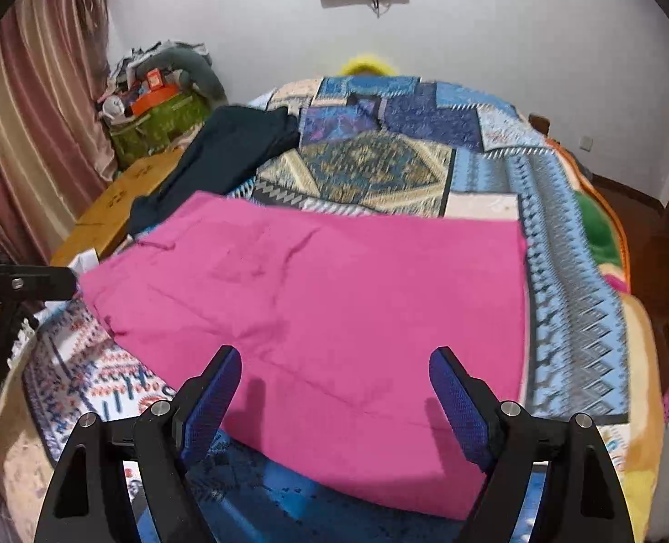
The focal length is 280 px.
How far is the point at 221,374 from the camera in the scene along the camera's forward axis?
0.295 feet

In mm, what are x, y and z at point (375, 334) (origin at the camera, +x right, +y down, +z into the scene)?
(26, 40, 174)

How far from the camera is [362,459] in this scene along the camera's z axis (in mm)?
108

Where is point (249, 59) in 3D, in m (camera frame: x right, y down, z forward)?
(-0.474, -1.199, 1.201)

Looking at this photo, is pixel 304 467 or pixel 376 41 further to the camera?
pixel 376 41

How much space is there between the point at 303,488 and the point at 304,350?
0.081 metres

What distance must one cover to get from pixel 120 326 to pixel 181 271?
7.1 cm

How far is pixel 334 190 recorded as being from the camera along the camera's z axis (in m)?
0.337

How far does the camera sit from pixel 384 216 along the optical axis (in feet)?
0.967

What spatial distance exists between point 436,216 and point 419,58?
1.240 m

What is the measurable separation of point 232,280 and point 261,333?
60mm

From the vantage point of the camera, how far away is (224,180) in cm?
34.2

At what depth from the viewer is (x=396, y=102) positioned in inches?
21.03

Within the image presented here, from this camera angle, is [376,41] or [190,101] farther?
[190,101]

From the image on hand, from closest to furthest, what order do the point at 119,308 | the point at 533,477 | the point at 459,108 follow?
the point at 533,477, the point at 119,308, the point at 459,108

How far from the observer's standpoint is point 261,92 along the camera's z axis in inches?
53.78

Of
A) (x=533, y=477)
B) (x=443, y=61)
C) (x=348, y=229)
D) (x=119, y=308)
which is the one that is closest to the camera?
(x=533, y=477)

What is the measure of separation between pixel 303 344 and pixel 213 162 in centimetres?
38.5

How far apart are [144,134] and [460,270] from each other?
1721 mm

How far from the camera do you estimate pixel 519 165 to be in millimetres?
336

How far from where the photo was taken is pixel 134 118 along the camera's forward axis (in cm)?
110.6

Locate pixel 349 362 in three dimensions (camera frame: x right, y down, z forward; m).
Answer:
(0.008, 0.052, 0.157)

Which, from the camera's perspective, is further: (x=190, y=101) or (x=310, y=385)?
(x=190, y=101)
